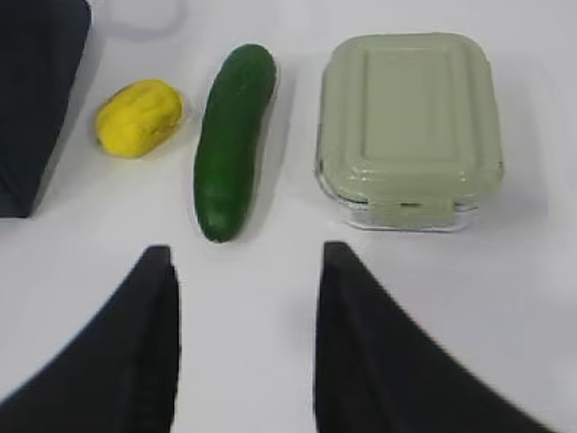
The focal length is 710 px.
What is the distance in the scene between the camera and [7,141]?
45.1cm

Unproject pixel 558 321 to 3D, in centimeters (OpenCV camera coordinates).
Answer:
(14.4, 5.5, 40.1)

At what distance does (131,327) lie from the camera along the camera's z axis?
0.09m

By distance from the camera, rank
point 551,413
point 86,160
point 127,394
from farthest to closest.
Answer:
point 86,160 > point 551,413 > point 127,394

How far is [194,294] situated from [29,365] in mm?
102

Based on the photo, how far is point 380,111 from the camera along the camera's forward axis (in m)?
0.42

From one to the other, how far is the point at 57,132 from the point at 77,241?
0.317ft

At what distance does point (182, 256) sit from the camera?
1.474ft

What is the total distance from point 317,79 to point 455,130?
146mm

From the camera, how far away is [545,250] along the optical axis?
0.43 metres

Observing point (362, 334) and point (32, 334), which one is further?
point (32, 334)

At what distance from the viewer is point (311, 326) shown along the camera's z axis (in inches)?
16.29

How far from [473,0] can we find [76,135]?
324mm

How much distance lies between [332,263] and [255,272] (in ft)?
1.07

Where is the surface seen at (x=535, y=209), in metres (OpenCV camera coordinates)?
(0.148, -0.005, 0.442)

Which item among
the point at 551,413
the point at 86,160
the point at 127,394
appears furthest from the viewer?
the point at 86,160

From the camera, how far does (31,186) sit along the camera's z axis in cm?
47.8

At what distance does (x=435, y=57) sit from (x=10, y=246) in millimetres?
301

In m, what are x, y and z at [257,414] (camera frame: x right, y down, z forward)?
(-0.016, 0.104, 0.389)

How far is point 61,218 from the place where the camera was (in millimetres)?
476

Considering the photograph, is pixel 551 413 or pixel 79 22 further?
pixel 79 22

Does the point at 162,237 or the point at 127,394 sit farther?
the point at 162,237

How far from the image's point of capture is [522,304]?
409 mm
